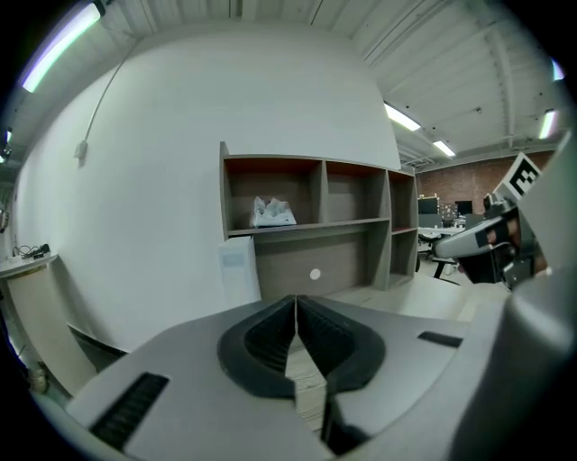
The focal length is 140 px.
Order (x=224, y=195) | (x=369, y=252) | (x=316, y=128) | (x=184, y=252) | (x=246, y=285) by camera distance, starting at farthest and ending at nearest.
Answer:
(x=369, y=252), (x=316, y=128), (x=184, y=252), (x=224, y=195), (x=246, y=285)

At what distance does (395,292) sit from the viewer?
0.512 m

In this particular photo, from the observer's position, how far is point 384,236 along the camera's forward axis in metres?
0.535

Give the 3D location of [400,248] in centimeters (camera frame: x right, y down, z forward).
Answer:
(65.1, 11.3, 67.5)

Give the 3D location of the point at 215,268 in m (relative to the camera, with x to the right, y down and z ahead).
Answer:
(-0.284, 0.148, 0.469)

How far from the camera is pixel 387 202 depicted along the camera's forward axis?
19.83 inches

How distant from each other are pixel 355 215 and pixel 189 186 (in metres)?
0.713

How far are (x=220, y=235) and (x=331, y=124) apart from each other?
0.699 m

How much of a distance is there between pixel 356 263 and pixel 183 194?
32.10 inches

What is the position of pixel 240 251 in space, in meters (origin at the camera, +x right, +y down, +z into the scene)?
(-0.094, 0.040, 0.242)

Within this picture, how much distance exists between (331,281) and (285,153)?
23.51 inches

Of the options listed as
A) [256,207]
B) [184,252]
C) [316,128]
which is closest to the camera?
[256,207]

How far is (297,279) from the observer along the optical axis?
1.830 ft

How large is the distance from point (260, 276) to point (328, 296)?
32.3 centimetres

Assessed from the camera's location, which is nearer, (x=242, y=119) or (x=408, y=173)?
(x=242, y=119)

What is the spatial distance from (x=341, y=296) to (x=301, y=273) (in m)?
0.218

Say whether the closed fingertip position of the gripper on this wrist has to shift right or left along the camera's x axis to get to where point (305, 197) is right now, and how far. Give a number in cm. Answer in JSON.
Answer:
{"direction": "right", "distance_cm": 5.0}

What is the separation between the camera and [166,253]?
417 mm

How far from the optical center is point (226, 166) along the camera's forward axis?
374 mm

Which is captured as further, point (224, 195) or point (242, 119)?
point (242, 119)

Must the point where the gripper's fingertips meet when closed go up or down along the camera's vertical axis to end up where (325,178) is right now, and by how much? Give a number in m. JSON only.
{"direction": "up", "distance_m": 0.220}

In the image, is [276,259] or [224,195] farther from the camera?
[276,259]

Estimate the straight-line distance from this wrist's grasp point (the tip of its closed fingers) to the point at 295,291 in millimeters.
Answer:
496

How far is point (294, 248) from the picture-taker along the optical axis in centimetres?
54.2

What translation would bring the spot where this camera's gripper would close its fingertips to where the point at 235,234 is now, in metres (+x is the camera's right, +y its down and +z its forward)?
(-0.159, -0.041, 0.248)

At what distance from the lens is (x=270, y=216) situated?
0.409 m

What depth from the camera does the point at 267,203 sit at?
43.9cm
